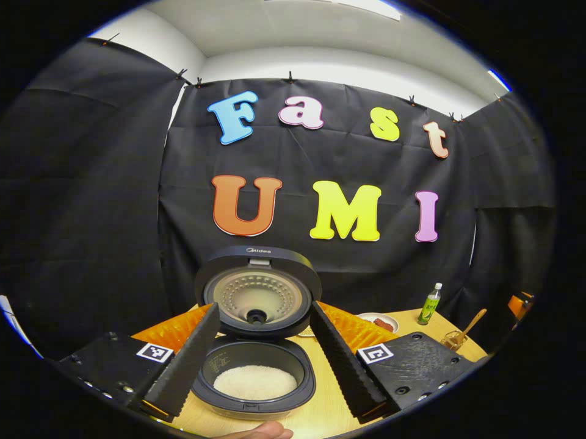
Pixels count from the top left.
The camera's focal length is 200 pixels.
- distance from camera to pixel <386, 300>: 83 cm
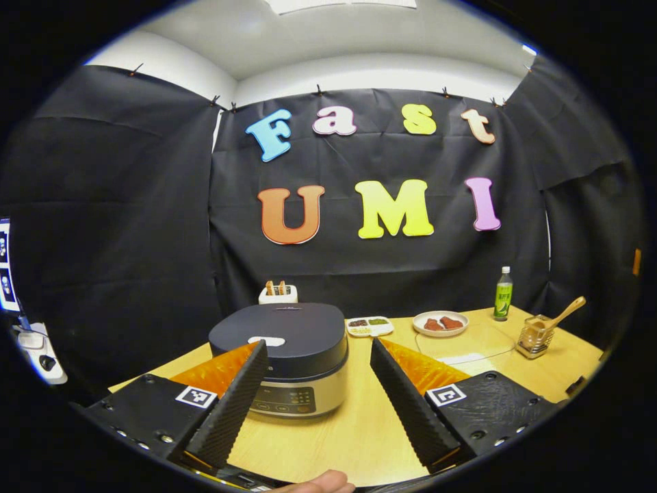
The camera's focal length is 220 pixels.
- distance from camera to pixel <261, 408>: 22 cm
